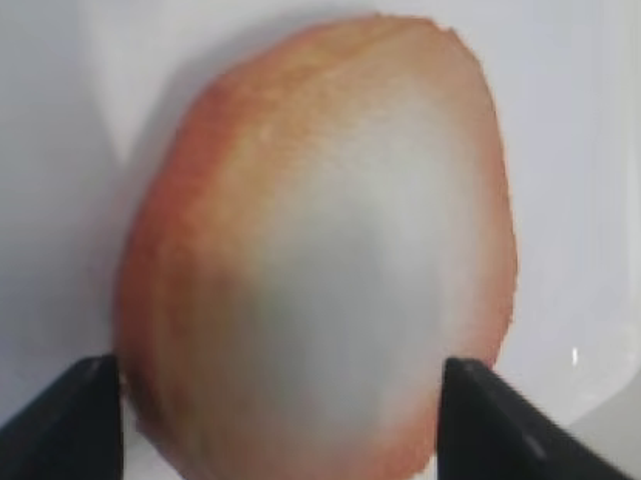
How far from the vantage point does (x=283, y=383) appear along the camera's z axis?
5.02 inches

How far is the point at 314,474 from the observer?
0.135m

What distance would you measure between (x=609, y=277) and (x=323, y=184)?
0.121 metres

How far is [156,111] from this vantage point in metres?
0.133

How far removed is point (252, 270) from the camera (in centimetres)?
12.0

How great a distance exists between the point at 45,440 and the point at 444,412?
59 mm

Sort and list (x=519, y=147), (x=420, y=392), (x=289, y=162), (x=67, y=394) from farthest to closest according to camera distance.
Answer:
(x=519, y=147)
(x=420, y=392)
(x=289, y=162)
(x=67, y=394)

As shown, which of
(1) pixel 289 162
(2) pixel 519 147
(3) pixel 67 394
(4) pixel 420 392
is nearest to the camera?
(3) pixel 67 394

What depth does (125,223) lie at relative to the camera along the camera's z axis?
136 mm

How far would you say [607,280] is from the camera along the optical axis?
215mm

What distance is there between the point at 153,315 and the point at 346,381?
37 millimetres

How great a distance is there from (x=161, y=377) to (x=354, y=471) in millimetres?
43

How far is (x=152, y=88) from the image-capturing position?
131 millimetres

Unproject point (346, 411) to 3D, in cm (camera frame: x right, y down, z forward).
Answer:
(0.5, 3.1, 13.7)

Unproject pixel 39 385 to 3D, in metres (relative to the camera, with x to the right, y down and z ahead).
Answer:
(-0.051, 0.026, 0.135)

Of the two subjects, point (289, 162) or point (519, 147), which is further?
point (519, 147)

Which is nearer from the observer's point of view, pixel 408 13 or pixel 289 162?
pixel 289 162

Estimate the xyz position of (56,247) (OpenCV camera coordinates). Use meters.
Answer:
(-0.046, 0.001, 0.130)

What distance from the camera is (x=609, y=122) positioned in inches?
7.79

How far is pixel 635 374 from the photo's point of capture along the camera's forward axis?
0.234 metres

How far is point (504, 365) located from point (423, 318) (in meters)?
0.067

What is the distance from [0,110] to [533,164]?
0.124m
